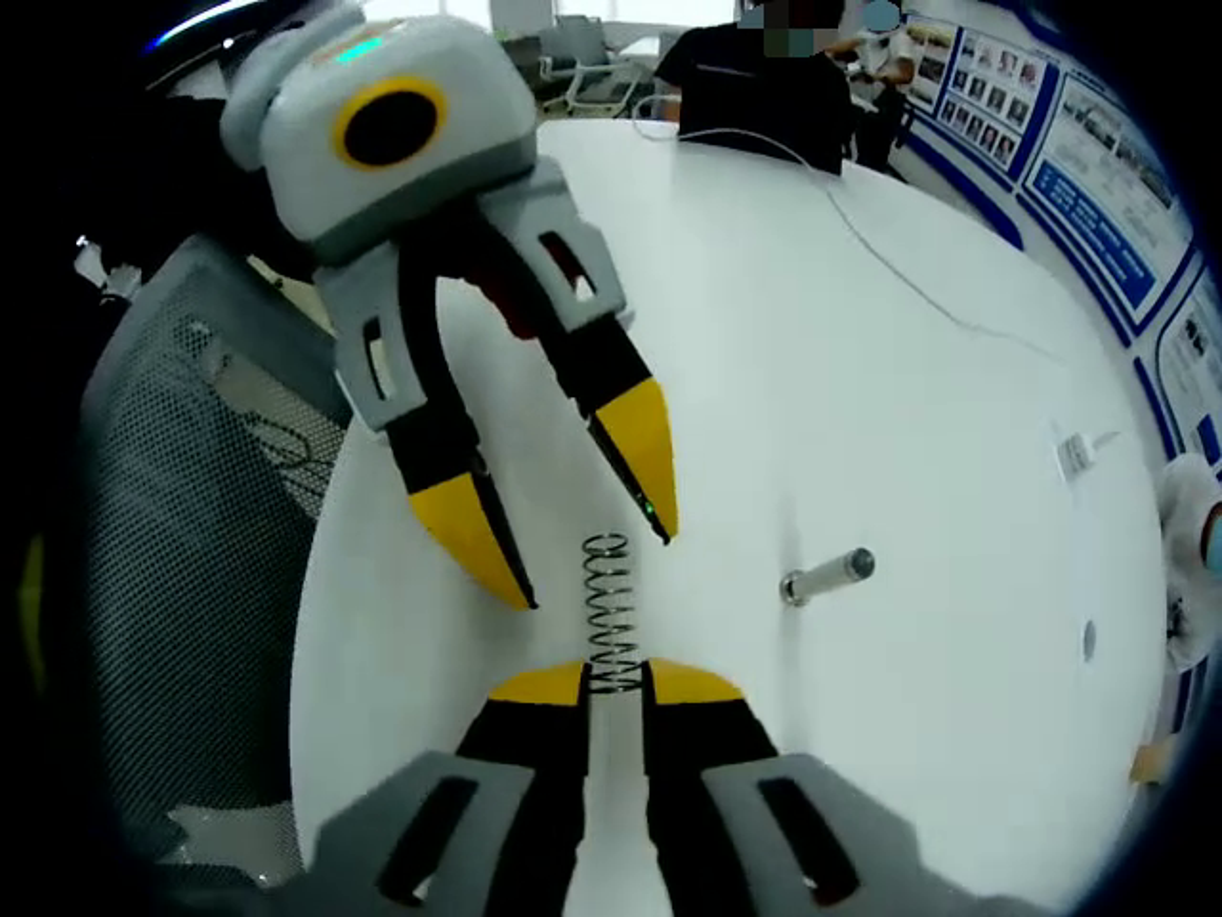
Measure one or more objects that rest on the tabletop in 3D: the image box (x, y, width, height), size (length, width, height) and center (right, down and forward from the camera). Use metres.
- silver metal cylinder: [781, 548, 95, 60]; [0.014, 0.012, 0.058]; [0.084, 0.049, 0.139] m

